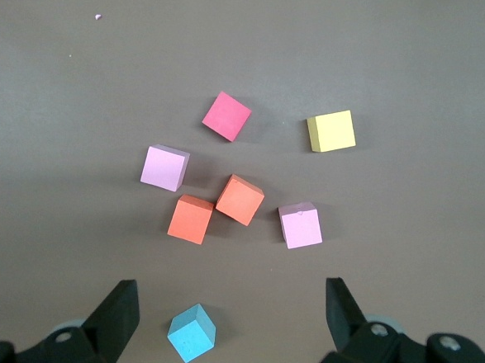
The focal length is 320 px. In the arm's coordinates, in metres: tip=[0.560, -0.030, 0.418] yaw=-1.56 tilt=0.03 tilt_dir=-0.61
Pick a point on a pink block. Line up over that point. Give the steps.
Pink block: pixel (227, 115)
Spot straight below the gripper: (241, 181)
Offset right in the picture ≈ -0.022 m
Offset up in the picture ≈ 0.107 m
Picture right, in the arm's axes = (cos(yaw), sin(yaw)) = (cos(-1.56), sin(-1.56)) = (0.011, -1.000)
Picture up, in the arm's axes = (-sin(yaw), cos(yaw)) = (1.000, 0.011)
Move = offset right · picture right + offset up · picture up = -0.022 · (0.011, -1.000) + 0.107 · (1.000, 0.011) = (0.107, 0.023) m
New position = tip + move = (0.560, -0.030) + (0.107, 0.023) = (0.667, -0.007) m
Distance to move = √(0.107² + 0.023²) = 0.109 m
Lined up already (within 0.02 m)? 0.109 ≥ 0.02, so no
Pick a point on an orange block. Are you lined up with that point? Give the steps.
Orange block: pixel (240, 200)
Spot straight below the gripper: (241, 181)
Offset right in the picture ≈ -0.003 m
Offset up in the picture ≈ -0.030 m
Picture right, in the arm's axes = (cos(yaw), sin(yaw)) = (cos(-1.56), sin(-1.56)) = (0.011, -1.000)
Picture up, in the arm's axes = (-sin(yaw), cos(yaw)) = (1.000, 0.011)
Move = offset right · picture right + offset up · picture up = -0.003 · (0.011, -1.000) + (-0.030) · (1.000, 0.011) = (-0.030, 0.003) m
New position = tip + move = (0.560, -0.030) + (-0.030, 0.003) = (0.530, -0.027) m
Distance to move = √((-0.030)² + 0.003²) = 0.030 m
Lined up (within 0.02 m)? 0.030 ≥ 0.02, so no
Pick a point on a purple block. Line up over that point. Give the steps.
Purple block: pixel (300, 224)
Spot straight below the gripper: (241, 181)
Offset right in the picture ≈ 0.097 m
Offset up in the picture ≈ -0.074 m
Picture right, in the arm's axes = (cos(yaw), sin(yaw)) = (cos(-1.56), sin(-1.56)) = (0.011, -1.000)
Picture up, in the arm's axes = (-sin(yaw), cos(yaw)) = (1.000, 0.011)
Move = offset right · picture right + offset up · picture up = 0.097 · (0.011, -1.000) + (-0.074) · (1.000, 0.011) = (-0.073, -0.098) m
New position = tip + move = (0.560, -0.030) + (-0.073, -0.098) = (0.487, -0.128) m
Distance to move = √((-0.073)² + (-0.098)²) = 0.122 m
Lined up already (within 0.02 m)? 0.122 ≥ 0.02, so no
